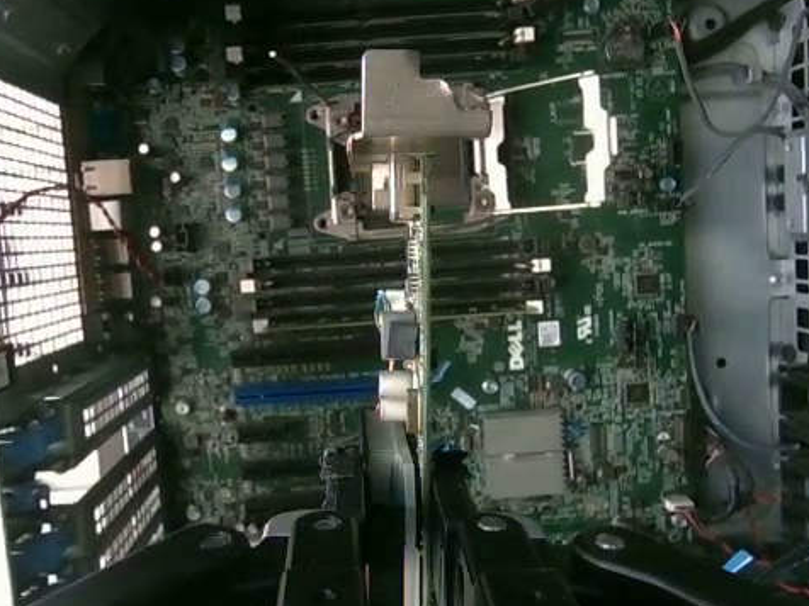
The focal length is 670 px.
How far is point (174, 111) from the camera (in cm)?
34.8
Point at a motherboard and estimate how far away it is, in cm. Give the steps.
Position in the image: (553, 243)
Edge pixels: (160, 276), (682, 254)
Size in pixels = √((682 - 160)² + (276 - 254)²) = 522 px
Real size ≈ 27.6 cm
Depth = focal length · real size / size in pixels = 670 · 27.6 / 522 = 35.4 cm
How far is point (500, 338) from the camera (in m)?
0.356
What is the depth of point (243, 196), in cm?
35.0
